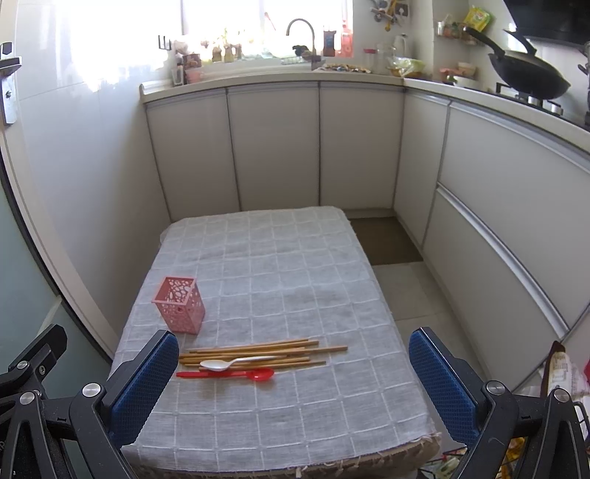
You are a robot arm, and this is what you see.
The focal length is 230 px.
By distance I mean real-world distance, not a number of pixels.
spatial distance the point at (321, 345) to the point at (382, 385): 148 mm
the grey checked tablecloth located at (295, 423) range from camera: 370 mm
